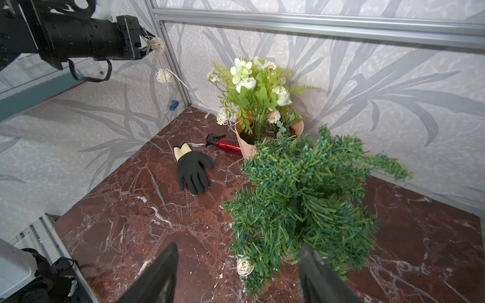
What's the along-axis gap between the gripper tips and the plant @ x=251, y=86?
~37.2 centimetres.
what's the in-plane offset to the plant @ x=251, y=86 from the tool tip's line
Right: 3.2 centimetres and up: 3.7 centimetres.
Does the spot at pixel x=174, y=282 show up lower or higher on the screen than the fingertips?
Lower.
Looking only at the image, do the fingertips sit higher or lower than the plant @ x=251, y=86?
Lower.
